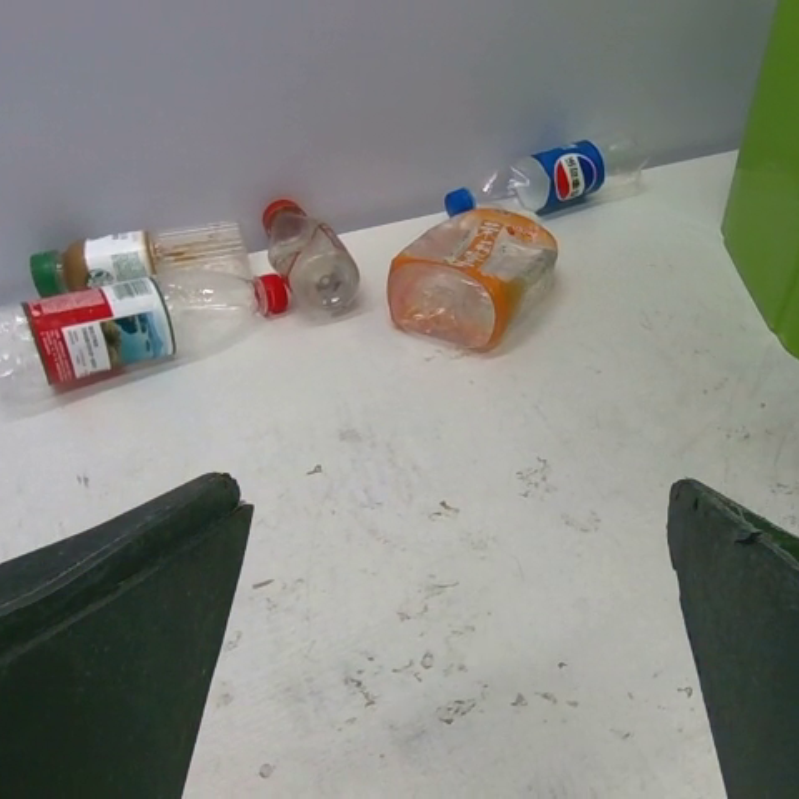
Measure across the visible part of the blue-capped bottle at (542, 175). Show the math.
Actual span ≈ 5.9 cm
Opposite edges: (537, 154), (553, 212)
Span in the image = √((553 − 537)² + (212 − 154)²) = 60 px
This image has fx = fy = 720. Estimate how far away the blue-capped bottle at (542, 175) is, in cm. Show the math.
Distance from the camera = focal length × actual span ÷ span in the image = 720 × 5.9 ÷ 60 = 70.8 cm
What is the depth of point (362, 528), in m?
0.469
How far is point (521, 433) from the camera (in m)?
0.535
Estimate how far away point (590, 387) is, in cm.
57.4
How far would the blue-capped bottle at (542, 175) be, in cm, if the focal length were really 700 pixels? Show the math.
Distance from the camera = focal length × actual span ÷ span in the image = 700 × 5.9 ÷ 60 = 68.8 cm
